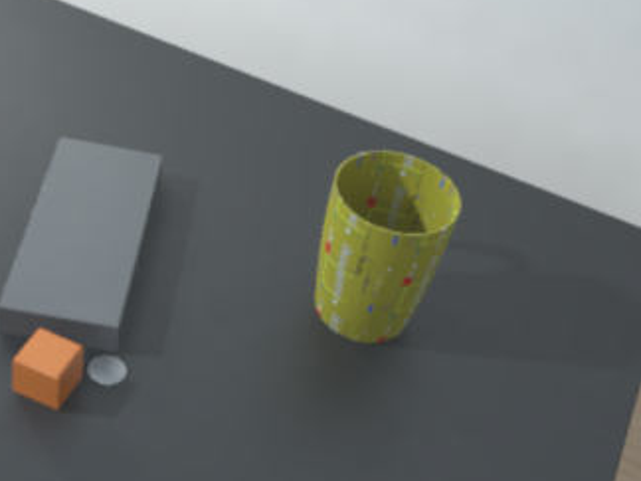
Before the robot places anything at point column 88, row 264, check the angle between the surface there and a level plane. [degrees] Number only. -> 0
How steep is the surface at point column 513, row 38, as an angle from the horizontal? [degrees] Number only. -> 90
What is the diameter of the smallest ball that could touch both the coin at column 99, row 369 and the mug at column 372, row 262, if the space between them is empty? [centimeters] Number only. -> 13
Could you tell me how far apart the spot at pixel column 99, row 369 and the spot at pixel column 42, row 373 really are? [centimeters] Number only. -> 5
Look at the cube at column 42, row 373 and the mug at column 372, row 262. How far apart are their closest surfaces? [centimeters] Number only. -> 16
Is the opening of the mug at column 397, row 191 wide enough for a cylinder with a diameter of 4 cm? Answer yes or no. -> Yes.
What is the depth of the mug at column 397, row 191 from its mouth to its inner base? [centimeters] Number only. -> 10
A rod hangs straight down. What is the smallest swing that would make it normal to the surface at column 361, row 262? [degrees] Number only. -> 87
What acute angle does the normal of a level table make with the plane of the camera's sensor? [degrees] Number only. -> 41
